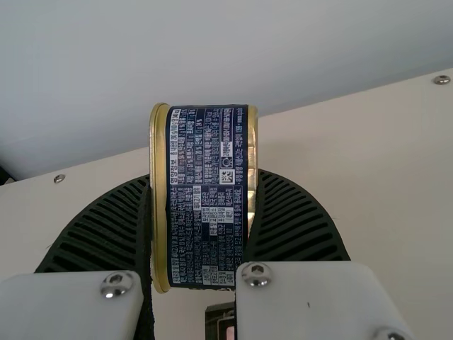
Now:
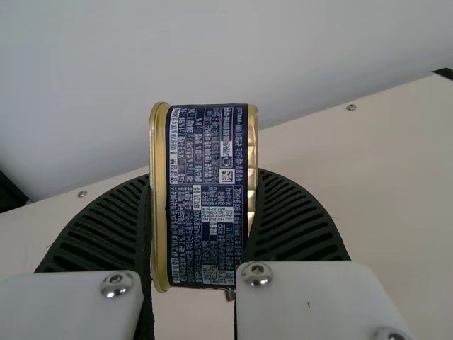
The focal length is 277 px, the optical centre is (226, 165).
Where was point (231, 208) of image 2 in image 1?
moved
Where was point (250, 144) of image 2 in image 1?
moved
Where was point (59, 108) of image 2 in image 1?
[29, 69]
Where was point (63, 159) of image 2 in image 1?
[44, 134]
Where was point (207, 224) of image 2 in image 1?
moved
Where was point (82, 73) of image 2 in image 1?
[52, 19]
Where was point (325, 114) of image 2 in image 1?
[400, 93]
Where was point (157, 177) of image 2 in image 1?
moved
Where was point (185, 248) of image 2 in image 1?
moved
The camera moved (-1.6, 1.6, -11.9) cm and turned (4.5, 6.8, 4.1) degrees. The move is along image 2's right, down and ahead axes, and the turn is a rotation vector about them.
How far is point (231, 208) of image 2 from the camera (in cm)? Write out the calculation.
Match in image 1: it moved, so can't triangulate
Depth ~ 11.3 cm
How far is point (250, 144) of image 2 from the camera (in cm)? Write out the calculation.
Match in image 1: it moved, so can't triangulate
Depth ~ 11.2 cm
